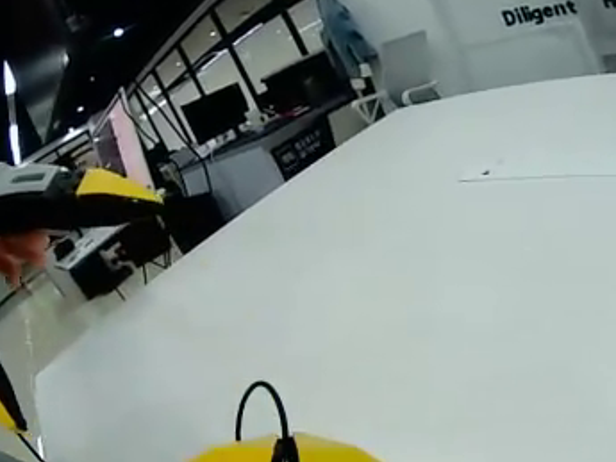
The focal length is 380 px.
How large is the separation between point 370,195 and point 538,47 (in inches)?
31.50

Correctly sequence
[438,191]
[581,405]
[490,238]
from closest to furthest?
[581,405] < [490,238] < [438,191]

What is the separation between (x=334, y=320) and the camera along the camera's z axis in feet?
1.044

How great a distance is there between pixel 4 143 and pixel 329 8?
15.301 ft

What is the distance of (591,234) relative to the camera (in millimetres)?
256

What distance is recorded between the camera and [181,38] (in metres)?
4.378

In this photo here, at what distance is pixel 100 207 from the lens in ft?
0.572

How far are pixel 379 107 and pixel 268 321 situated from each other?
2.422m

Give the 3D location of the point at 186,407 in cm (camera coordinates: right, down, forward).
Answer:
(-10.2, 15.0, 28.5)

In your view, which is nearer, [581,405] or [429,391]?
[581,405]

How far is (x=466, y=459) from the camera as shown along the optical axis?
0.156 meters

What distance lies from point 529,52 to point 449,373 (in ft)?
3.432

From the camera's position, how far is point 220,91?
2769 mm

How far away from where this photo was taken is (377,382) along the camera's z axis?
234 mm

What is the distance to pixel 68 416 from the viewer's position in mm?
332

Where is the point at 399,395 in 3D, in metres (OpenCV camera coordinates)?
(0.059, 0.102, 0.217)

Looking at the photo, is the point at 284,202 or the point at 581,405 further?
the point at 284,202

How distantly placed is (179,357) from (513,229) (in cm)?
35.7

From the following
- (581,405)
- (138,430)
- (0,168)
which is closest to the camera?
(581,405)

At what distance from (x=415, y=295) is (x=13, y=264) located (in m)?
0.304

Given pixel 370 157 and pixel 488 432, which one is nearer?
pixel 488 432

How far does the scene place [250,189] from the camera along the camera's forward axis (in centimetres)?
248.1

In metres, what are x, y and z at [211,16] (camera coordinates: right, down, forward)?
(-1.134, -2.699, 4.063)
